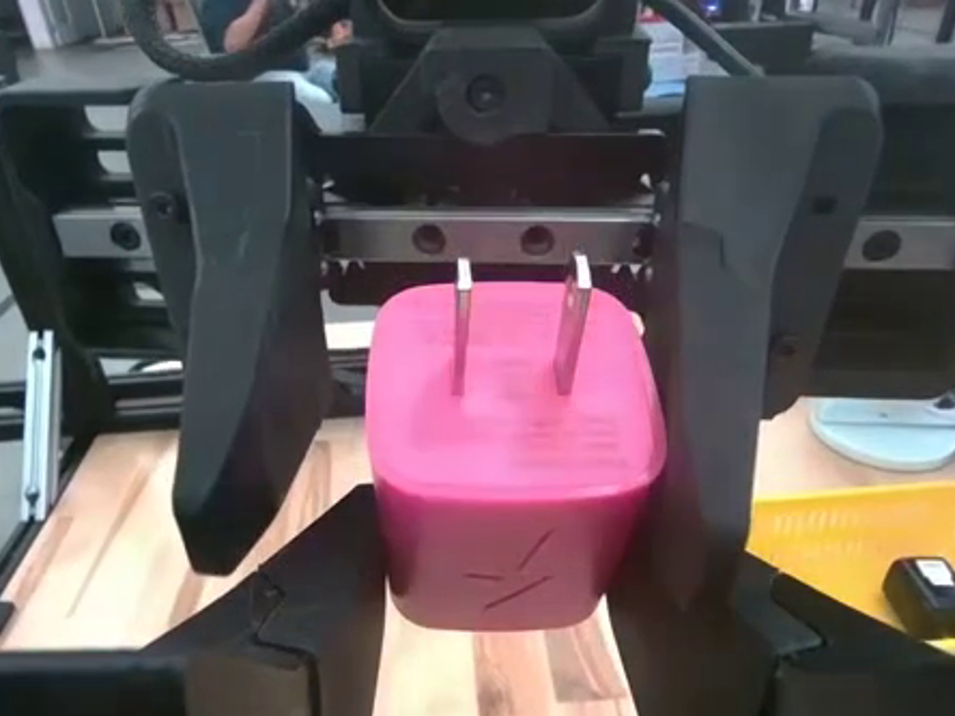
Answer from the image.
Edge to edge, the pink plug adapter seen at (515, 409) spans 0.033 meters.
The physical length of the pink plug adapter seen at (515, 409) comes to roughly 0.047 meters.
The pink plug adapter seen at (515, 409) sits 0.079 meters from the camera.
